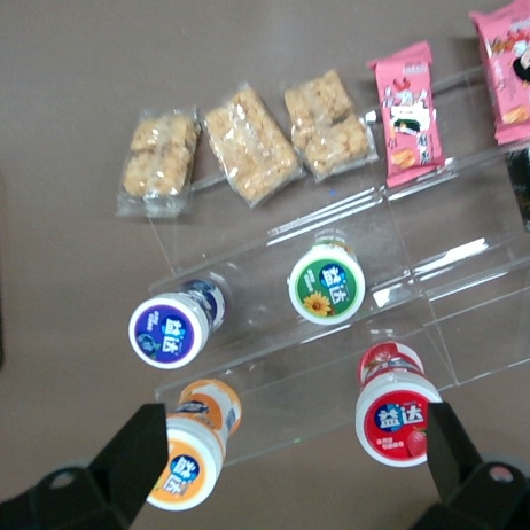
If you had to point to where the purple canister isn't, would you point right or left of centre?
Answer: Right
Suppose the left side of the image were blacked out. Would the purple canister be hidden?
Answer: Yes
